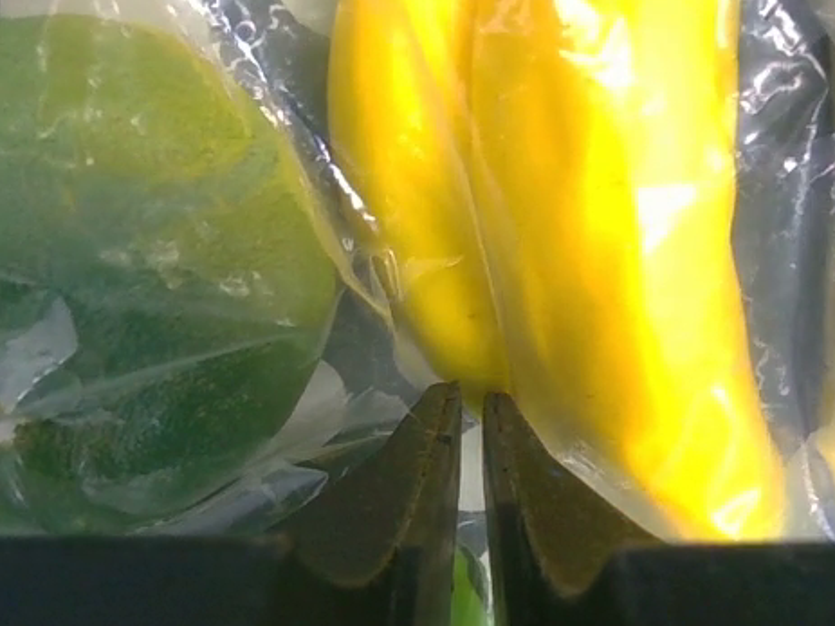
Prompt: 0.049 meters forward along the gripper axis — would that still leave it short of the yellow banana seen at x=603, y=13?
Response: no

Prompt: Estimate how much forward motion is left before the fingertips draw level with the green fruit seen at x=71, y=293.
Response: 0.006 meters

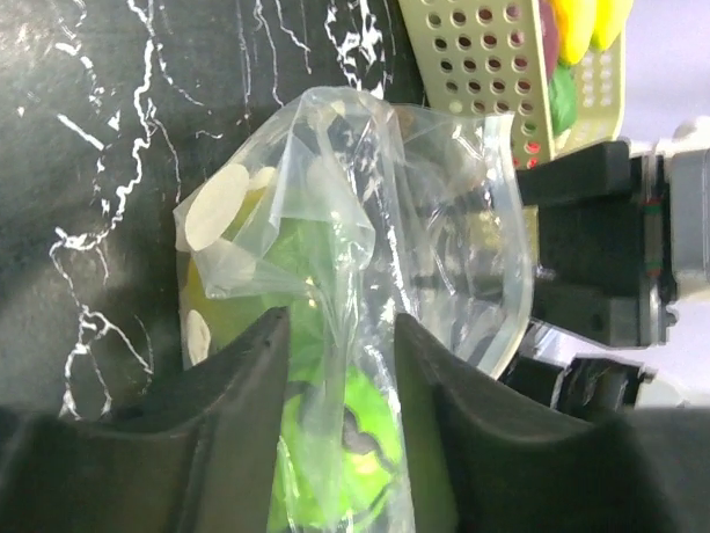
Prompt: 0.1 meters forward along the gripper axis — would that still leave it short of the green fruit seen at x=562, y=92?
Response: yes

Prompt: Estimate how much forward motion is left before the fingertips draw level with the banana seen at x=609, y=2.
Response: 0.284 meters

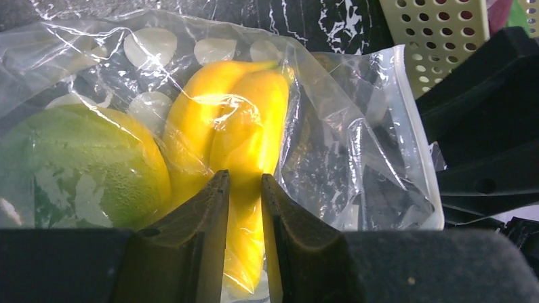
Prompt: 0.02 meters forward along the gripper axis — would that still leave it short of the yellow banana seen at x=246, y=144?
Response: no

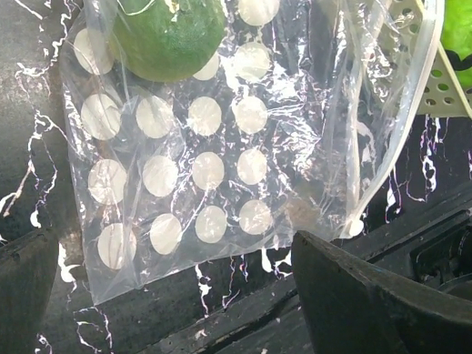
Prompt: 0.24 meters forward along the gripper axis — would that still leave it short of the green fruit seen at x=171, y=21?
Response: no

